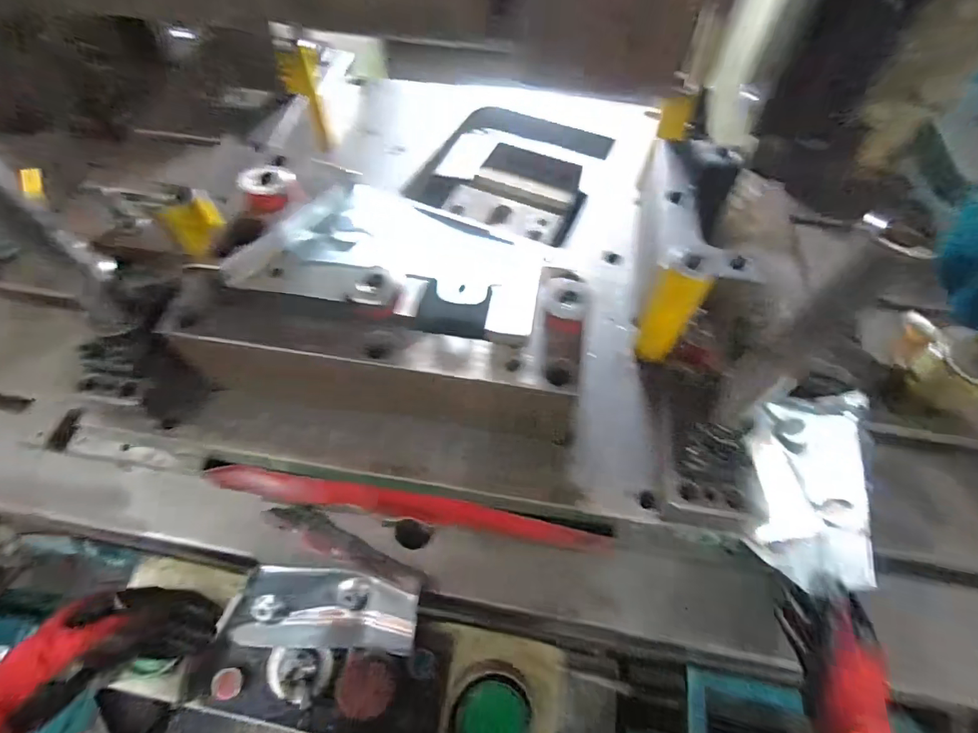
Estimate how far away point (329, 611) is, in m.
0.501
